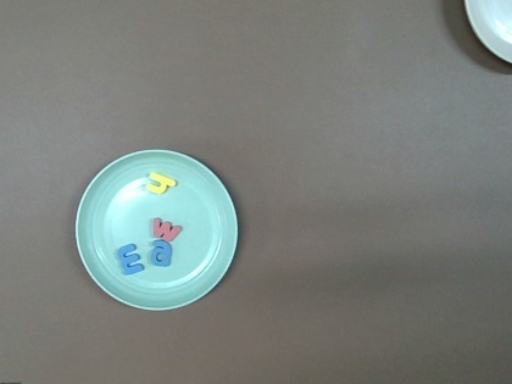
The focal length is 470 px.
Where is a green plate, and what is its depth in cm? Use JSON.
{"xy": [182, 228], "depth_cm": 60.3}
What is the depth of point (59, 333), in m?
0.62
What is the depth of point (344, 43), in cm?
58.2
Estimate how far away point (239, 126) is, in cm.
59.3
